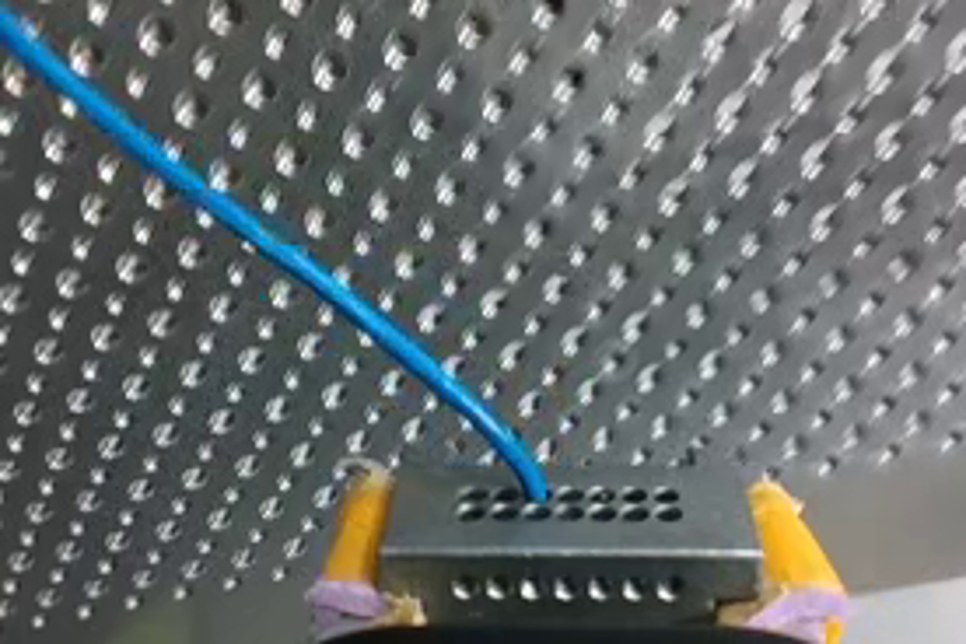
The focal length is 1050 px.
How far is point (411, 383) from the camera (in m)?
0.34
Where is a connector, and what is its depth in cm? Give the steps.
Location: (568, 582)
Edge pixels: (383, 546), (757, 546)
Span in the image = 757 - 383 = 374 px
True span ~ 4.2 cm
Distance = focal length * true span / span in the image = 1050 * 4.2 / 374 = 11.8 cm
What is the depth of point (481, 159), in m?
0.29
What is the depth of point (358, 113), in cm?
28.5
